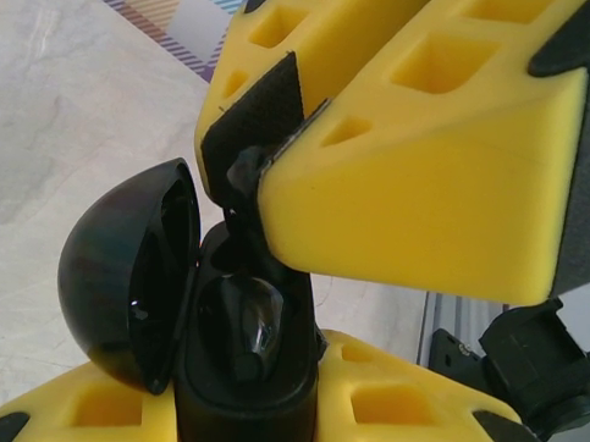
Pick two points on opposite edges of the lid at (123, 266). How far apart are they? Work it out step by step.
True span ≈ 2.1 cm
Endpoints: (62, 253), (191, 281)
Span in the image = √((191 - 62)² + (281 - 253)²) = 132 px
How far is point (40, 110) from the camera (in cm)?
47.2
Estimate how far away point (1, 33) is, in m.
0.529
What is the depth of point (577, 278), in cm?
6.5
